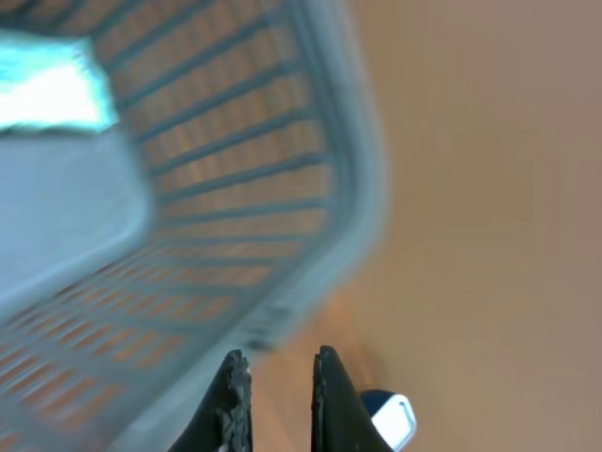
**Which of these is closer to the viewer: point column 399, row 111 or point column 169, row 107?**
point column 169, row 107

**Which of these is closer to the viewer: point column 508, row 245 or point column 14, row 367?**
point column 14, row 367

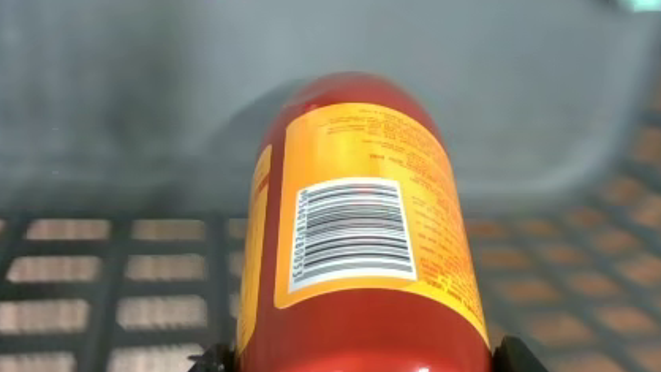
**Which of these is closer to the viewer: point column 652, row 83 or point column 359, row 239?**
point column 359, row 239

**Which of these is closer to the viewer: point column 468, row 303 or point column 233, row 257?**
point column 468, row 303

